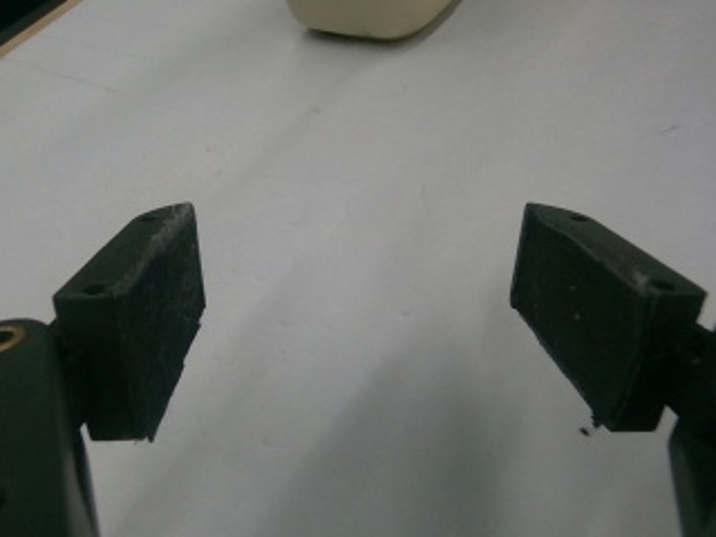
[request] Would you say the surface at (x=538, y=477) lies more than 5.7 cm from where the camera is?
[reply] yes
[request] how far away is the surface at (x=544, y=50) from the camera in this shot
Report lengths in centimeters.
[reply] about 19.6 cm
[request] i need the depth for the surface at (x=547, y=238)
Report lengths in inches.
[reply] about 3.8 in
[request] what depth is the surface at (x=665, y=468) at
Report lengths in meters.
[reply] about 0.105 m
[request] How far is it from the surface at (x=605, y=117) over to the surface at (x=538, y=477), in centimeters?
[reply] about 12.1 cm
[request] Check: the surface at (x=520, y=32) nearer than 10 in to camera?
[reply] yes
